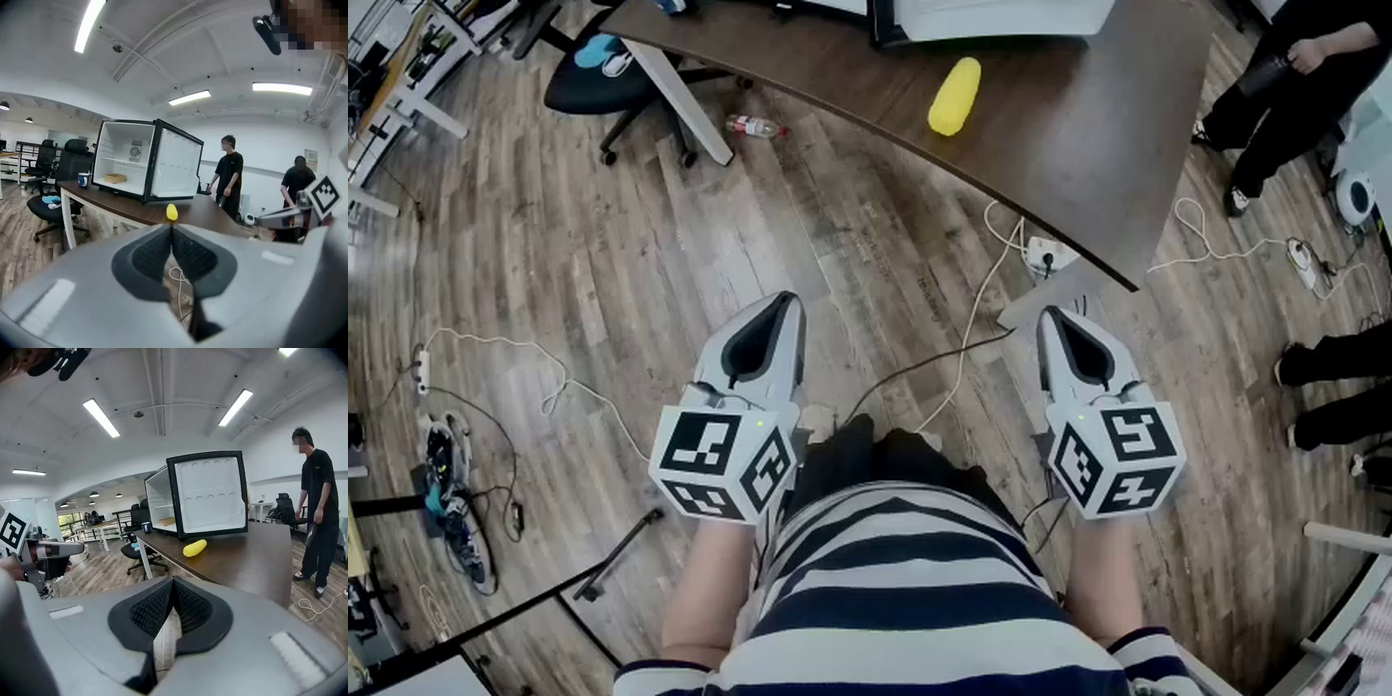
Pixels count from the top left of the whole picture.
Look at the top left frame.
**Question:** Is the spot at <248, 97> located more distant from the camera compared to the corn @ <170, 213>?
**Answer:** yep

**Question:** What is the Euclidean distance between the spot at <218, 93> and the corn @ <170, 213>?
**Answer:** 3.34 m

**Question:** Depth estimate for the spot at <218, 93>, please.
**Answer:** 2.33 m

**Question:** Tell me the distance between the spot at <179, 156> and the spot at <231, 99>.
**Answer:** 3.18 m

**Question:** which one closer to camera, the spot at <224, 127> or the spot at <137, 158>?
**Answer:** the spot at <137, 158>

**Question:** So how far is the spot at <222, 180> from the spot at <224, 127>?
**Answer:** 2.50 m

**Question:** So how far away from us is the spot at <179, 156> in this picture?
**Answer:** 0.65 m

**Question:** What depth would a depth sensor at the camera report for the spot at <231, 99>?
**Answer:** 2.41 m

